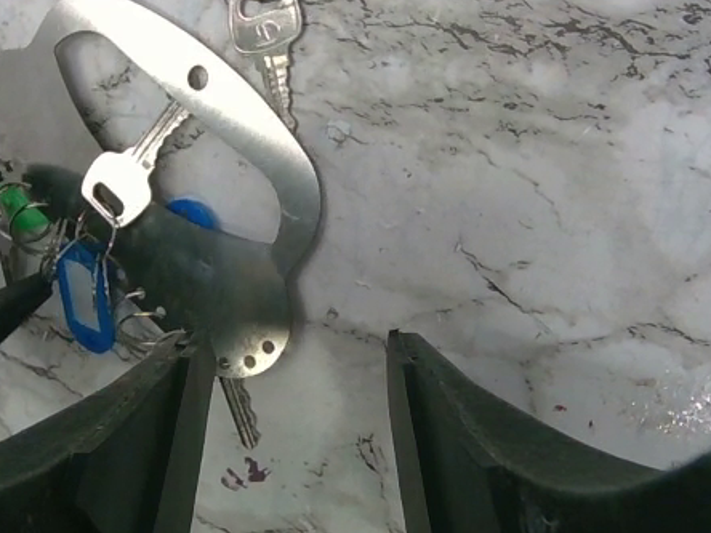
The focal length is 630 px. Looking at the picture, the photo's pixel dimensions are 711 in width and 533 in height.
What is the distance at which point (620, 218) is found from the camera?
164mm

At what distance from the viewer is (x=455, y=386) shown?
4.09 inches

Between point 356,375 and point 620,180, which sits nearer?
point 620,180

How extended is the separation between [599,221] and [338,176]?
0.243 ft

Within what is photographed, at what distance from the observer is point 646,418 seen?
0.17 metres

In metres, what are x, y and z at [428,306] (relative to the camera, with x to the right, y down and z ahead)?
(0.021, 0.012, 0.187)

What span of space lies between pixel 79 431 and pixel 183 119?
0.14 m

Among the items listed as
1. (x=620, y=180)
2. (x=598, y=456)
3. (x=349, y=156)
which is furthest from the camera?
(x=349, y=156)

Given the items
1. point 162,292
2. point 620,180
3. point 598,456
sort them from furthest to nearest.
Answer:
point 162,292 > point 620,180 > point 598,456

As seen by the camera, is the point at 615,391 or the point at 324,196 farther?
the point at 324,196

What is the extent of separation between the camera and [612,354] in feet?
0.56

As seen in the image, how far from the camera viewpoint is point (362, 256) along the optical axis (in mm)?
191

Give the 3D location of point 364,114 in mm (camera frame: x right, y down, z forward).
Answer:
(2, -44, 183)

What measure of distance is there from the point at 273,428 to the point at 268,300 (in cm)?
4.7

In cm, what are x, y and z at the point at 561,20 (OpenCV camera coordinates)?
(5.2, -6.2, 16.0)

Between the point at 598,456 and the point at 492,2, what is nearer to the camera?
the point at 598,456

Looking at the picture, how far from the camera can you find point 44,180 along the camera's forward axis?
0.22 metres

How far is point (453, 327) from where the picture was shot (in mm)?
185

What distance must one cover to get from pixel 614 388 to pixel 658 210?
49 mm

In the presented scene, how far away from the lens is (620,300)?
16.8cm

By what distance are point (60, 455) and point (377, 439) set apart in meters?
0.14

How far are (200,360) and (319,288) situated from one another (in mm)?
66

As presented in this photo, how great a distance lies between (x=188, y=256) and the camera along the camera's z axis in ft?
0.69
